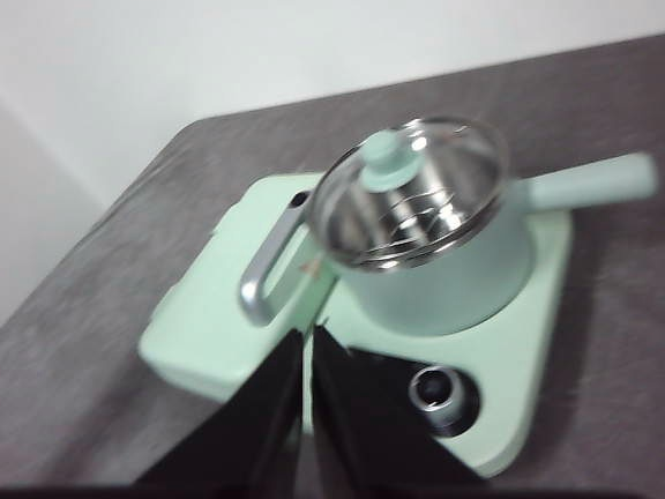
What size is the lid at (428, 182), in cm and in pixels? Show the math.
Physical size ≈ 15.2 cm
Endpoints: (319, 241), (502, 143)
Apparent size = √((502 - 319)² + (241 - 143)²) = 208 px
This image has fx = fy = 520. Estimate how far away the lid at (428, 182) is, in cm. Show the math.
Distance from the camera = focal length · physical size / apparent size = 520 · 15.2 / 208 = 38.0 cm
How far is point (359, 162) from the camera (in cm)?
43.4
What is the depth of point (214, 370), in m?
0.43
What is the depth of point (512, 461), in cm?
32.6
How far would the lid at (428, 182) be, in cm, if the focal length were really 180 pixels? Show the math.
Distance from the camera = focal length · physical size / apparent size = 180 · 15.2 / 208 = 13.2 cm
